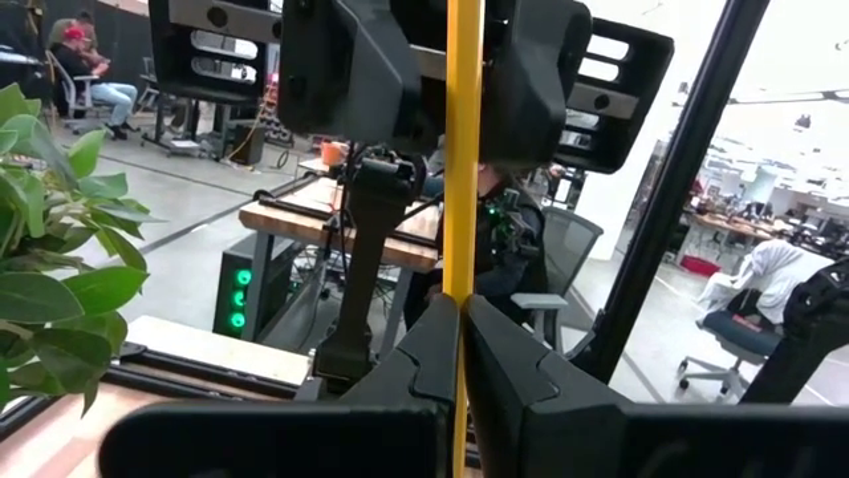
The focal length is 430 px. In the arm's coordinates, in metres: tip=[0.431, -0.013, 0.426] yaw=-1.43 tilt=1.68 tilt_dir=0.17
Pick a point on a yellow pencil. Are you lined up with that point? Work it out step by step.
Yellow pencil: at (462, 146)
Spot straight below the gripper: below the picture
Offset right in the picture: about -0.013 m
Offset up in the picture: about -0.004 m
Picture right, in the arm's axes = (cos(yaw), sin(yaw)) = (cos(-1.43), sin(-1.43)) = (0.140, -0.990)
Picture up, in the arm's axes = (-sin(yaw), cos(yaw)) = (0.990, 0.140)
Move = offset right * picture right + offset up * picture up = -0.013 * (0.140, -0.990) + (-0.004) * (0.990, 0.140) = (-0.006, 0.012) m
Goal = tip + move = (0.431, -0.013) + (-0.006, 0.012) = (0.425, -0.001) m
Distance to move = sqrt((-0.006)^2 + 0.012^2) = 0.013 m
Lined up (within 0.02 m)? 0.013 < 0.02, so yes
